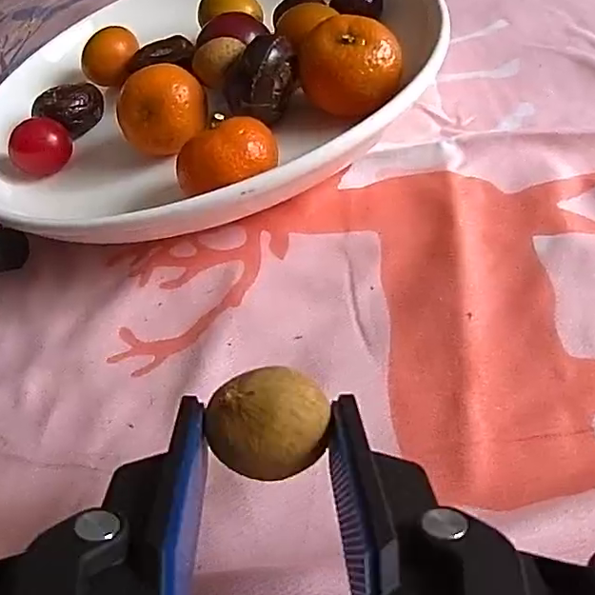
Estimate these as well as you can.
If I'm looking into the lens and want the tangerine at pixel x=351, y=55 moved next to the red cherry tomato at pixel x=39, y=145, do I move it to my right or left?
Right
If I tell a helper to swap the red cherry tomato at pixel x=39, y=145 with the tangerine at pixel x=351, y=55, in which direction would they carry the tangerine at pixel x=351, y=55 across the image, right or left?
Left
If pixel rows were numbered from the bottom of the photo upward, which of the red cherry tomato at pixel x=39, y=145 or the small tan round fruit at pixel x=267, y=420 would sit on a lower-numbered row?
The small tan round fruit
